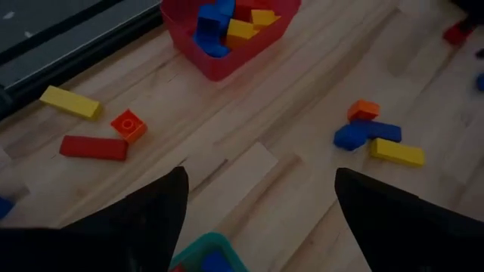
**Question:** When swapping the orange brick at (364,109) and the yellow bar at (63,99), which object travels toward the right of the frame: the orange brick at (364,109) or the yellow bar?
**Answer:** The yellow bar.

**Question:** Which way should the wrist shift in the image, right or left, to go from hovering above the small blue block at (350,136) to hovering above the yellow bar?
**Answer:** Left.

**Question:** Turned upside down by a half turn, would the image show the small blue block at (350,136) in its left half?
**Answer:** Yes.

